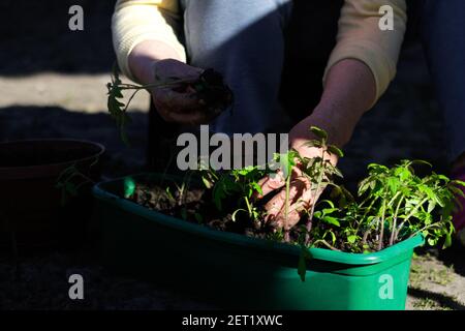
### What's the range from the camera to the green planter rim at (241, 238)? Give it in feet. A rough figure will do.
6

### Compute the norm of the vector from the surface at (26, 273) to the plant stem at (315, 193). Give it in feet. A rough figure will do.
2

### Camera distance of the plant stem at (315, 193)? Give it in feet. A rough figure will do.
6

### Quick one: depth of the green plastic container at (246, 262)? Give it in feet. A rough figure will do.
6

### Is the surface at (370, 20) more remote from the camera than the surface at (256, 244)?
yep

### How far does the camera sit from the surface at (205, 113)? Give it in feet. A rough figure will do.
6

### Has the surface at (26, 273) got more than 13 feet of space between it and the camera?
nope

